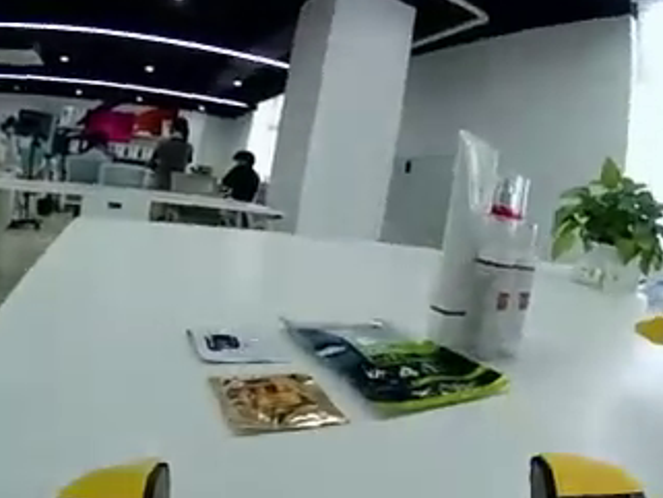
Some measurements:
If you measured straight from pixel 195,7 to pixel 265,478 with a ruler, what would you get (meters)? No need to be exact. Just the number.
4.56
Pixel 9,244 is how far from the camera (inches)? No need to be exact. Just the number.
128
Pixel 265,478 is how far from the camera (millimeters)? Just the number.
154
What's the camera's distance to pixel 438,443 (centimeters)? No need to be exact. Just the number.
20
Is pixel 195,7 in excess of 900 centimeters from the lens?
Nope.
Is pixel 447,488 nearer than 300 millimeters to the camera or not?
Yep.
